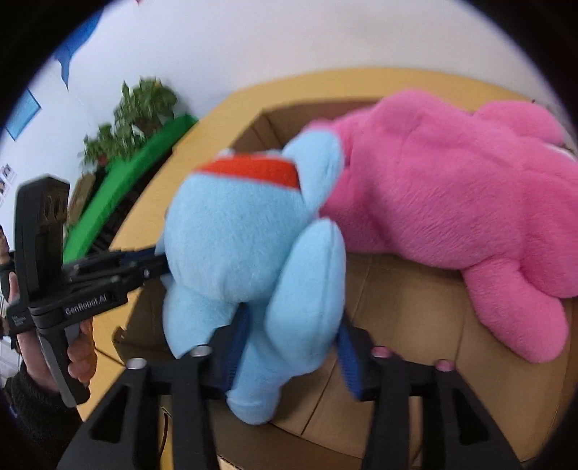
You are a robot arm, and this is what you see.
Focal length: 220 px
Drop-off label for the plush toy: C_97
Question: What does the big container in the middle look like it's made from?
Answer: It looks like it is made of brown cardboard.

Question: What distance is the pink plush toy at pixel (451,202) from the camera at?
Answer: 109 millimeters

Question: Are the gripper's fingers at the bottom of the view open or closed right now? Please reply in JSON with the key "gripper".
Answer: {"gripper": "open"}

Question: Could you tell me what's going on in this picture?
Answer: A dark gripper reaches toward soft light blue and pink plush toys in an open box, while a hand holds another black device at the left and green plants sit in the background.

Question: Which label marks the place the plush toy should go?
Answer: It's C_97.

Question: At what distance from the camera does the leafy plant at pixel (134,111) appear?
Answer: 696 millimeters

